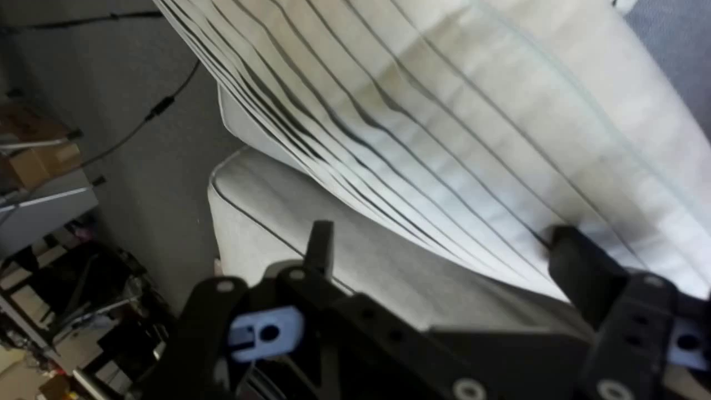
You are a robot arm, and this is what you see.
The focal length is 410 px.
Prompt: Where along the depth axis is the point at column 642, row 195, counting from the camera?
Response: Roughly 13.6cm.

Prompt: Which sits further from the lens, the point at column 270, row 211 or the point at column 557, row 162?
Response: The point at column 270, row 211 is the more distant one.

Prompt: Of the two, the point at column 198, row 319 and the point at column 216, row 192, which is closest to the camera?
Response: That would be the point at column 198, row 319.

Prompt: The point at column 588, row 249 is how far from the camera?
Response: Looks like 13.6cm.

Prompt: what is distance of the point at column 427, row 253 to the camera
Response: Approximately 48.6cm.

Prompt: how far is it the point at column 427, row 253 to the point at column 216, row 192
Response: Around 28.6cm, point to point.

